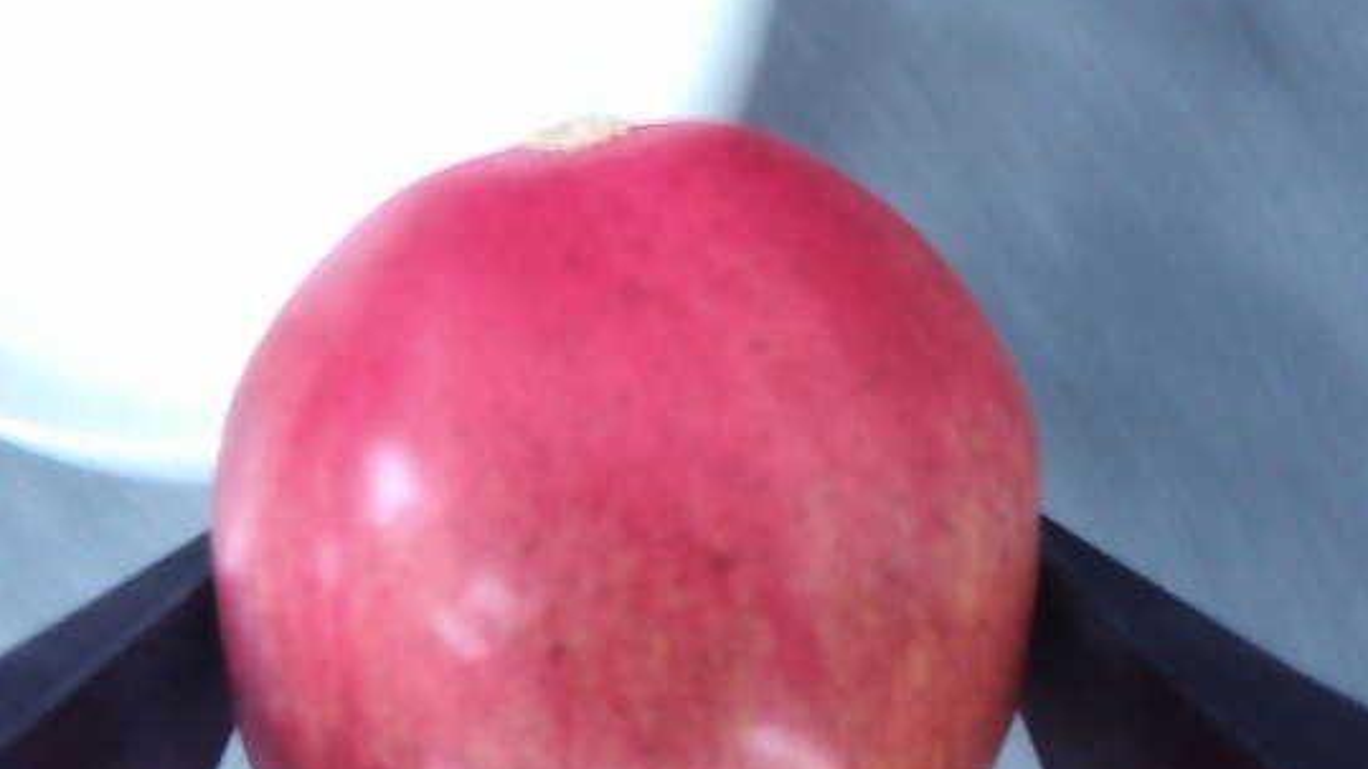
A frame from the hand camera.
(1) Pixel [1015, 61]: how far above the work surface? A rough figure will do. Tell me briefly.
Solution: Pixel [1015, 61] is 0 cm above the work surface.
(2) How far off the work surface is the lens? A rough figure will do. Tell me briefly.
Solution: The lens's height over the work surface is 21 cm.
